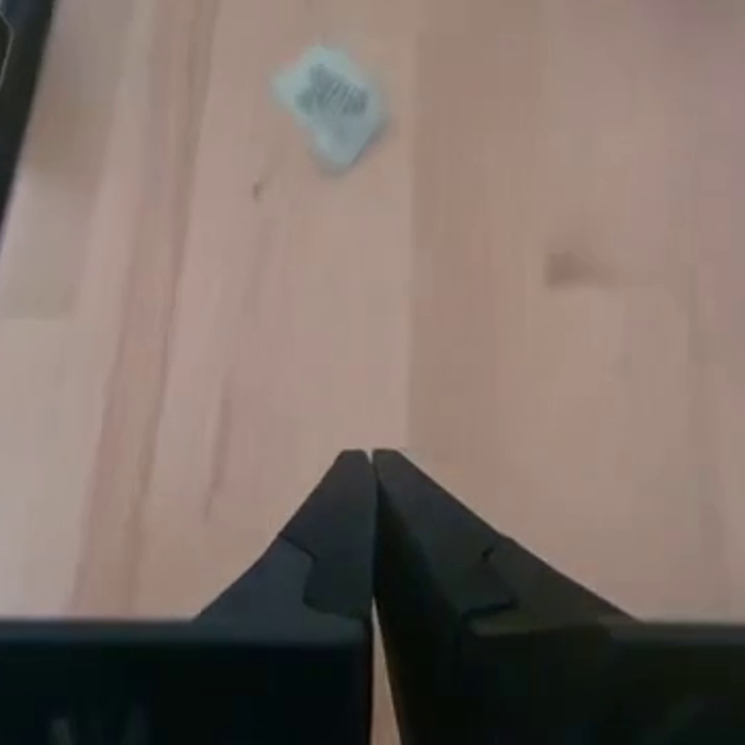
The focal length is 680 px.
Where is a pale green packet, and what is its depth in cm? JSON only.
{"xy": [325, 92], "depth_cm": 29.1}
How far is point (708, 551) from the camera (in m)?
0.204
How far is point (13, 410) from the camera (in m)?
0.282
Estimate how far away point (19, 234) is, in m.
0.310
